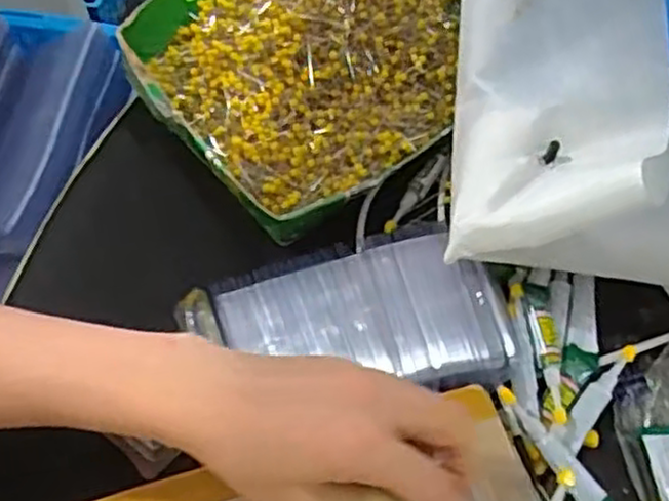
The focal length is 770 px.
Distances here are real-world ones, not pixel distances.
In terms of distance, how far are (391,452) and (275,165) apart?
22.3cm

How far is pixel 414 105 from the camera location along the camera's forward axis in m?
0.51

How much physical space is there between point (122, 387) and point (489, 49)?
11.12 inches

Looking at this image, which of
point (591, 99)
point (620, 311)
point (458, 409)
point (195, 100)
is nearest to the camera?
point (458, 409)

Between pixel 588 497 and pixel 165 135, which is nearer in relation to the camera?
pixel 588 497

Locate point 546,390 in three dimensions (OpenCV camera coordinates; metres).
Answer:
(0.115, 0.077, 0.428)

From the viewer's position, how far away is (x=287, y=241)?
470mm

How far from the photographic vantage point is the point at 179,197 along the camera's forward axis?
0.53 m

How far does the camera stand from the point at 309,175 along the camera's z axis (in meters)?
0.47

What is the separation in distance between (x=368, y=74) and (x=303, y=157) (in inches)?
3.20

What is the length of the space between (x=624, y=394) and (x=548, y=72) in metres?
0.18

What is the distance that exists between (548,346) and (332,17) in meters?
0.26

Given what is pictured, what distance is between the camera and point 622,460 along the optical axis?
42.3cm

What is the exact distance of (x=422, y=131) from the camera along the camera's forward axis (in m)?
0.51

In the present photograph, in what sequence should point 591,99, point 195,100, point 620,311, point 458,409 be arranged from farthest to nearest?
point 195,100 > point 620,311 > point 591,99 > point 458,409

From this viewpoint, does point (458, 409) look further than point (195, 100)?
No

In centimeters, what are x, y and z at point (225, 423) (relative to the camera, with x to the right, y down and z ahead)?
(-4.4, 7.0, 30.9)

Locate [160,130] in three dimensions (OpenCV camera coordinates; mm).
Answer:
(-117, -81, 511)

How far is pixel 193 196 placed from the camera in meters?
0.53

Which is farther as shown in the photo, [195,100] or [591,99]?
[195,100]

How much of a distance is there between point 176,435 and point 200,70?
275mm

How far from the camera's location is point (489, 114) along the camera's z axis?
0.43 meters

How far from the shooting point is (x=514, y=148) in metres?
0.41
